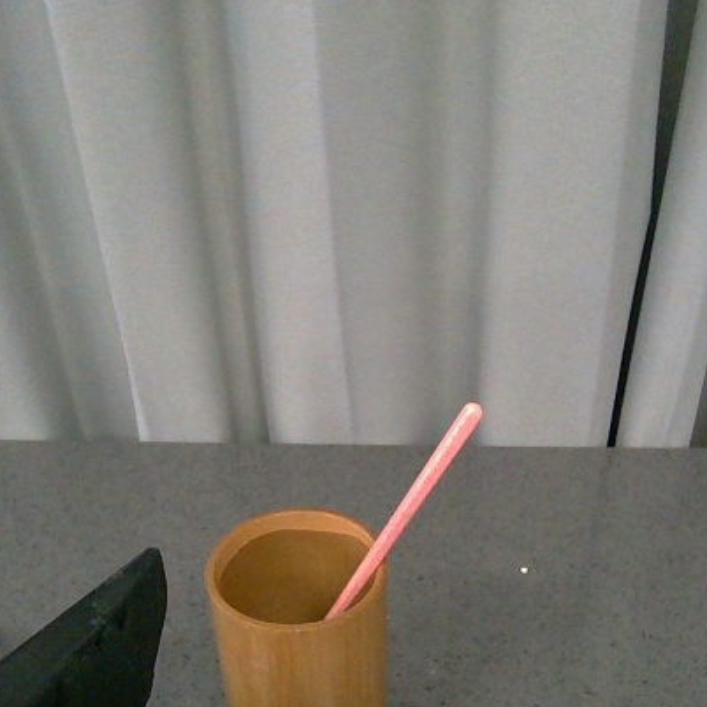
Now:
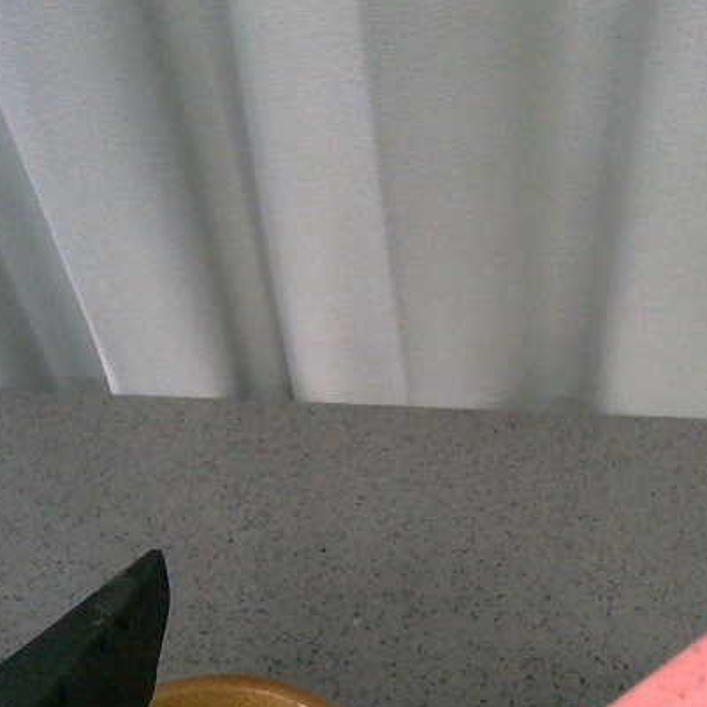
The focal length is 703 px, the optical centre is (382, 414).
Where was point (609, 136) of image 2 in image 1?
[474, 274]
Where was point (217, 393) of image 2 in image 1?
[216, 438]
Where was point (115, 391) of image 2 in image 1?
[142, 439]
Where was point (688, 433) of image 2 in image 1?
[534, 454]
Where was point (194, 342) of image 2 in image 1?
[206, 402]
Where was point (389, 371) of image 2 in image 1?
[341, 420]
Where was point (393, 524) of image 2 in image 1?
[350, 511]
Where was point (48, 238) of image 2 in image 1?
[113, 332]
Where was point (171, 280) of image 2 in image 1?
[195, 360]
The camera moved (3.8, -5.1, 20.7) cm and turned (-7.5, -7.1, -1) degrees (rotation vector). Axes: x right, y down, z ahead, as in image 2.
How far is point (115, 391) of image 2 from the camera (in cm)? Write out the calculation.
Same point in image 1: (142, 439)
Lens distortion: small
Without the rotation = (142, 439) rotated by (7.5, 7.1, 1) degrees = (235, 344)
Parallax in x = 235 - 115 = 120 px
Pixels from centre = 235 - 382 = -147 px
Depth = (focal length * move right - pixels from centre * move ahead) / parallax = (703 * 3.8 - (-147) * 20.7) / 120 = (2671.4 - (-3042.9)) / 120 = 5714.3 / 120 = 47.6 cm
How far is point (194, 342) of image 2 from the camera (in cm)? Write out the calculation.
Same point in image 1: (206, 402)
Lens distortion: small
Without the rotation = (206, 402) rotated by (7.5, 7.1, 1) degrees = (296, 308)
Parallax in x = 296 - 194 = 102 px
Pixels from centre = 296 - 382 = -86 px
Depth = (focal length * move right - pixels from centre * move ahead) / parallax = (703 * 3.8 - (-86) * 20.7) / 102 = (2671.4 - (-1780.2)) / 102 = 4451.6 / 102 = 43.6 cm
